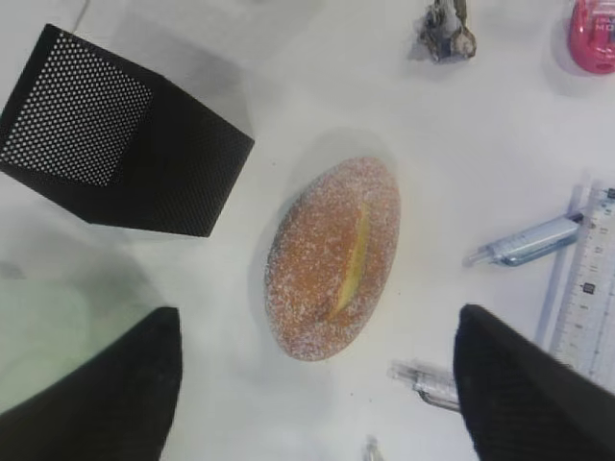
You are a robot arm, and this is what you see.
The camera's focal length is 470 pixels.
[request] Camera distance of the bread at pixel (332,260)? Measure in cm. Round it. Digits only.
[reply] 22
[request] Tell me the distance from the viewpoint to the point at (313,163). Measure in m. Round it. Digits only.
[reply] 0.30
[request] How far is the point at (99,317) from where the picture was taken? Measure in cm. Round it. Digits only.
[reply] 32
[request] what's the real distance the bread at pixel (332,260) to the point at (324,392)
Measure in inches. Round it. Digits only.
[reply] 4
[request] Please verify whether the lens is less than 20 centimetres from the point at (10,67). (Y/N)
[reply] N
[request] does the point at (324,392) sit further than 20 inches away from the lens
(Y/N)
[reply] N
